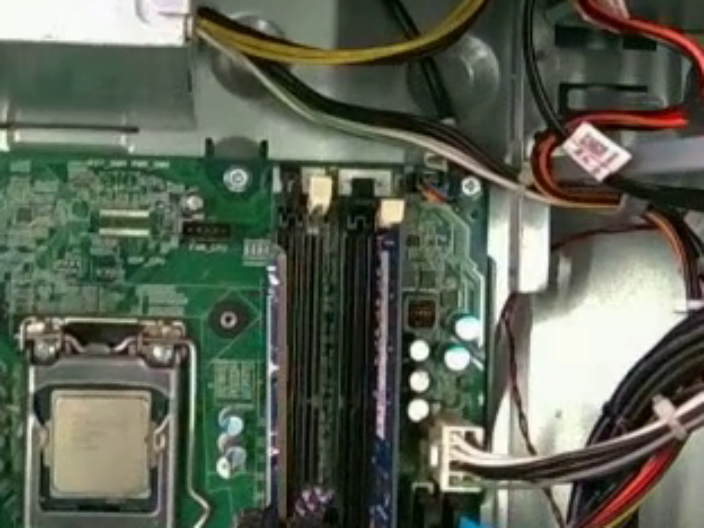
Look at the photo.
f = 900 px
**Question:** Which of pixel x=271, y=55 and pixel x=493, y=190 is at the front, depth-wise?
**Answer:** Pixel x=271, y=55 is closest.

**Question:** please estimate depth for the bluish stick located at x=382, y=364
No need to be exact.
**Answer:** The depth is 27 cm.

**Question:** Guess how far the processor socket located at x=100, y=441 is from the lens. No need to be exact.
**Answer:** The camera is 27 cm from the processor socket located at x=100, y=441.

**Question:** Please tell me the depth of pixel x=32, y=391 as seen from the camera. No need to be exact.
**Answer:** Approximately 26 cm.

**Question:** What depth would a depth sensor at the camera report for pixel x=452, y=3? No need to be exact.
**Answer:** I'd say 29 cm.

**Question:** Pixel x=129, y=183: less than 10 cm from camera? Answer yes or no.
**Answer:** No.

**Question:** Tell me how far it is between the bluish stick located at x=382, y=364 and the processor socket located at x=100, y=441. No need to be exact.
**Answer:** About 9 cm.

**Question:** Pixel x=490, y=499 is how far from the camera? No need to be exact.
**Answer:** Roughly 30 cm.

